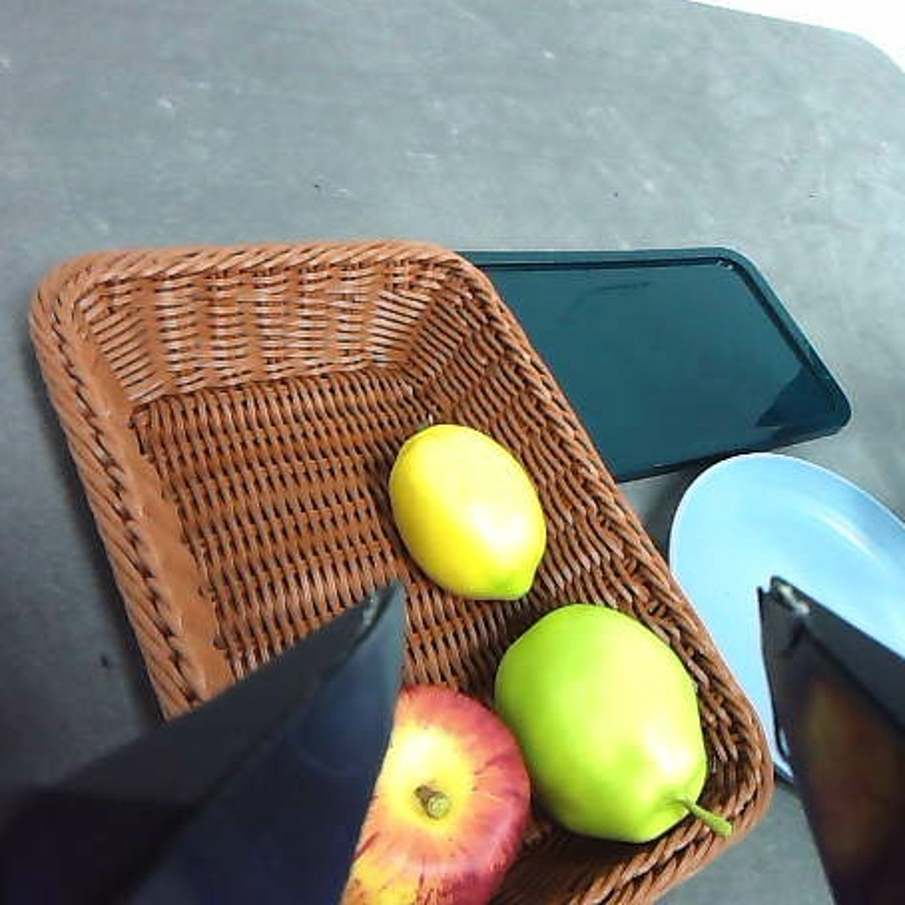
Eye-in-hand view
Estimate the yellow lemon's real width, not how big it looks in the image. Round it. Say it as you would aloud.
six centimetres

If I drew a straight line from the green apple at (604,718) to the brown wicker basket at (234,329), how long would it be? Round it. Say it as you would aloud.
twenty-three centimetres

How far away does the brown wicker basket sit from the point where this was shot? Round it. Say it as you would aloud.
thirty-nine centimetres

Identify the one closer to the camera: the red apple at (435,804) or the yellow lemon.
the red apple

